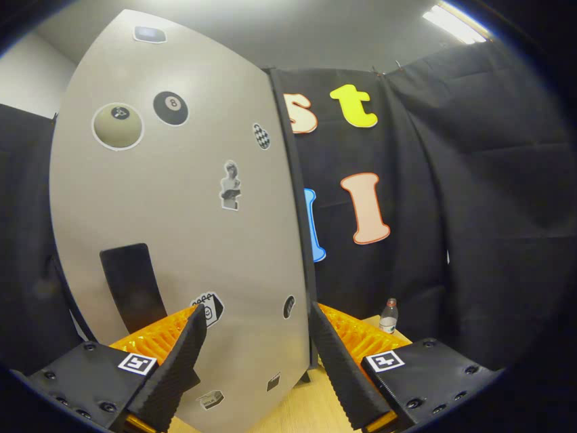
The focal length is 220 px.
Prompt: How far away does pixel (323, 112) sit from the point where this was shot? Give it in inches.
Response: 33.6in

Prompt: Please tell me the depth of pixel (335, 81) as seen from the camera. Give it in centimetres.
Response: 87.3cm

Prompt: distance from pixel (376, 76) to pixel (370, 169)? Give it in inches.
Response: 25.9in

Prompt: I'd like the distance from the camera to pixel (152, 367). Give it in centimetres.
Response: 5.6cm

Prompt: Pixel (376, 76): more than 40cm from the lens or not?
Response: yes

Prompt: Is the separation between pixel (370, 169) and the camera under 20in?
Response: no

